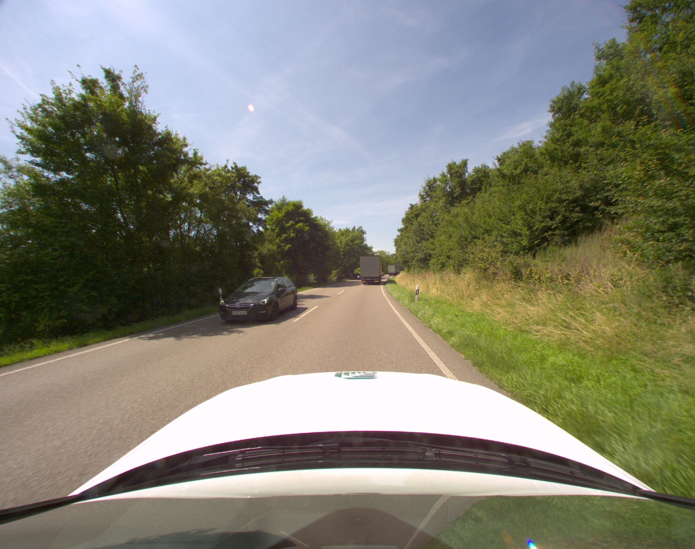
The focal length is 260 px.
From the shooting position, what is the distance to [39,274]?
741 cm

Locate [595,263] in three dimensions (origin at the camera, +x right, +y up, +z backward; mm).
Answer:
(7512, 273, -8022)

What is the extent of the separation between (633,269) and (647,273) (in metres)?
0.86

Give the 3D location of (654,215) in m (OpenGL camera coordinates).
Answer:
(5.91, 1.11, -5.08)

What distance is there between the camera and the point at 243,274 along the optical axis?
1936 centimetres

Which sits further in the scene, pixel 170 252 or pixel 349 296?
pixel 349 296

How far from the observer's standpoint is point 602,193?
10.6 meters

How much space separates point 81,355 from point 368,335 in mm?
6043

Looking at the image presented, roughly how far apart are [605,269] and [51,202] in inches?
614

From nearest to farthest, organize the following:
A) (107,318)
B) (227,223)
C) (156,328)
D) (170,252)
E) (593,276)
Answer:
(593,276), (156,328), (107,318), (170,252), (227,223)

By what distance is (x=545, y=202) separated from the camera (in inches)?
475

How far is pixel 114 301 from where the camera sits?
28.8ft

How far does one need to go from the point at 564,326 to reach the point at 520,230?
8912mm

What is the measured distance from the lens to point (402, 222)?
57066mm

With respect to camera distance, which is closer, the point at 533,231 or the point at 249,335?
the point at 249,335

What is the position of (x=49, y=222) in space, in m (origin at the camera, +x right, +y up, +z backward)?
(-9.35, 1.54, -8.03)

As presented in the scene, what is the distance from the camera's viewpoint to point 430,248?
1042 inches

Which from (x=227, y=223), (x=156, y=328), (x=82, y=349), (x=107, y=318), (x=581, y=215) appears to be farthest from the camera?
(x=227, y=223)

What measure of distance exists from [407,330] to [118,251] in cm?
1076

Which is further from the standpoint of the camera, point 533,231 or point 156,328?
point 533,231

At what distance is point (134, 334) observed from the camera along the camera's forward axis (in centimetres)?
722

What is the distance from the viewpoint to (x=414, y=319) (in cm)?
867

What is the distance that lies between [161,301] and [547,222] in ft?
55.3
